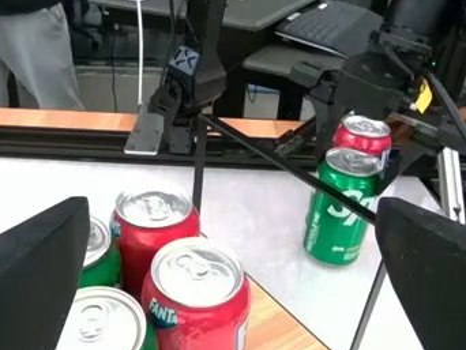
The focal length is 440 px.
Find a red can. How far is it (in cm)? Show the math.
Position in the image: (364, 140)
Opposite edges: (335, 128), (391, 144)
Apparent size = √((391 - 335)² + (144 - 128)²) = 58 px
True size ≈ 5.7 cm
Distance from the camera = focal length · true size / apparent size = 440 · 5.7 / 58 = 43.2 cm
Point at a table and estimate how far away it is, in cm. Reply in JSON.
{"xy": [294, 292], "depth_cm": 45.5}
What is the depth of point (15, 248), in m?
0.076
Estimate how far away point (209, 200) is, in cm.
59.2
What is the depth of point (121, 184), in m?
0.619
